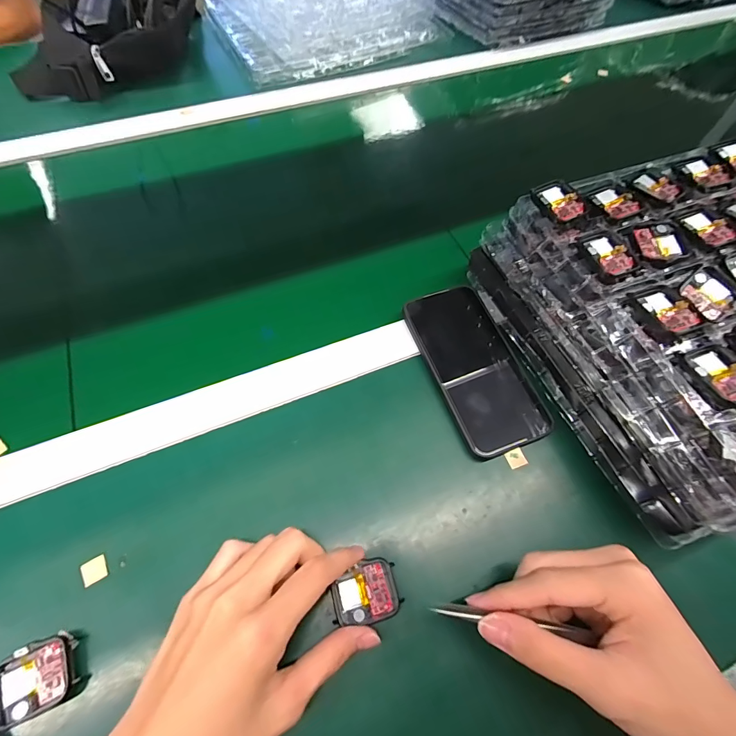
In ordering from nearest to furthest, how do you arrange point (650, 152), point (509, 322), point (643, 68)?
point (509, 322) → point (643, 68) → point (650, 152)

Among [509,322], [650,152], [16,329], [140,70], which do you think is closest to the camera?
[509,322]

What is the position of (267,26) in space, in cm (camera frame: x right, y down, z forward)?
(-15.3, -51.9, 59.2)

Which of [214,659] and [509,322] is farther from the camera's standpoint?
[509,322]

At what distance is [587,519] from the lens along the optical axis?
31.0 centimetres

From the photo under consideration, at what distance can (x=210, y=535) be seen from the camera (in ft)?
0.971

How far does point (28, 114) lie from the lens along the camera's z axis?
0.557 meters

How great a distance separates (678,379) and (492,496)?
152 mm

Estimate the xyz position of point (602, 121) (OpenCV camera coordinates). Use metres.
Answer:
(0.815, -0.855, 1.352)

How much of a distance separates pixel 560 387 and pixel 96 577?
0.380m

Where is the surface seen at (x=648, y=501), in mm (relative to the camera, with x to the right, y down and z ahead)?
(198, 94, 276)

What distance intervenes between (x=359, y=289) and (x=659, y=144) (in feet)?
4.330

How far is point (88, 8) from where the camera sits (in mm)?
530

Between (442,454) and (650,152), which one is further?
(650,152)

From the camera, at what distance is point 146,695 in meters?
0.211

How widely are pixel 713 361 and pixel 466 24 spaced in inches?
29.03

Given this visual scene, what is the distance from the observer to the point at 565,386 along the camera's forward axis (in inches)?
12.63

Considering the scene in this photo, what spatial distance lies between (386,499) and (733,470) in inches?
8.81

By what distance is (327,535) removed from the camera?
0.975 feet

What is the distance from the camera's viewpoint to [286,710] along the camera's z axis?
0.712 feet

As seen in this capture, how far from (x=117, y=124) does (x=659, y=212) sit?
0.656 metres

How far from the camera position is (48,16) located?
544 mm

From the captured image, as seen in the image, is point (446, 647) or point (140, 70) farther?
point (140, 70)
